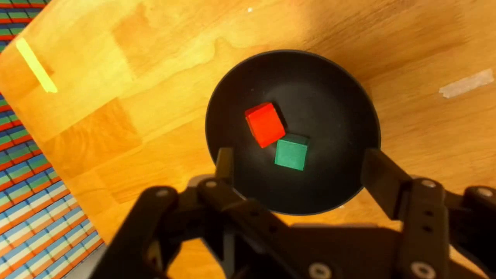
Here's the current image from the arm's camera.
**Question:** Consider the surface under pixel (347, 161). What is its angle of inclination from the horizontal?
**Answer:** About 62 deg

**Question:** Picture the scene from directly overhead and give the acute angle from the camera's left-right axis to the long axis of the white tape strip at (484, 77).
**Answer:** About 30 deg

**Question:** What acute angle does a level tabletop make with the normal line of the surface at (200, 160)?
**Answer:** About 90 deg

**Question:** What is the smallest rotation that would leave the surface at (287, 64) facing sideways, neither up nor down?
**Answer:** About 25 deg

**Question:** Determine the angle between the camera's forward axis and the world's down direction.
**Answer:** About 30 deg

